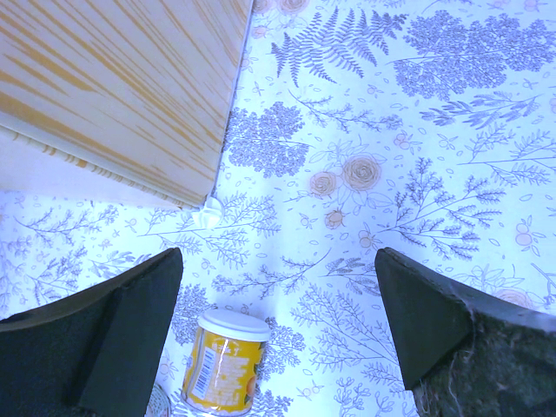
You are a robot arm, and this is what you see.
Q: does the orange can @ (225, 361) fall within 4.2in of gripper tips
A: no
